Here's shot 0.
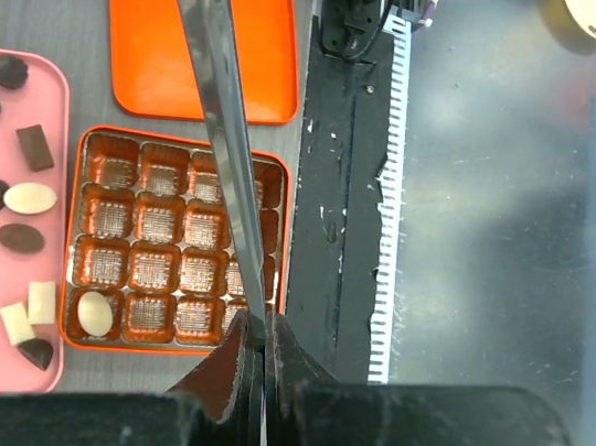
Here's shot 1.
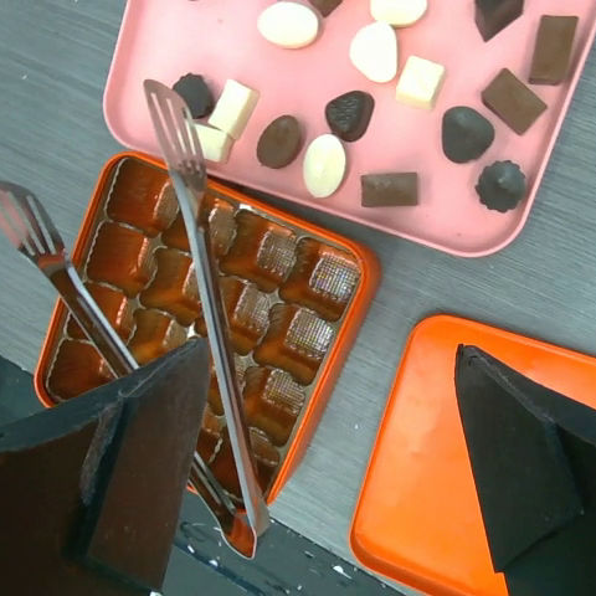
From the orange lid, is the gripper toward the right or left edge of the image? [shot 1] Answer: left
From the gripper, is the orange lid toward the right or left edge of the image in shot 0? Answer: left
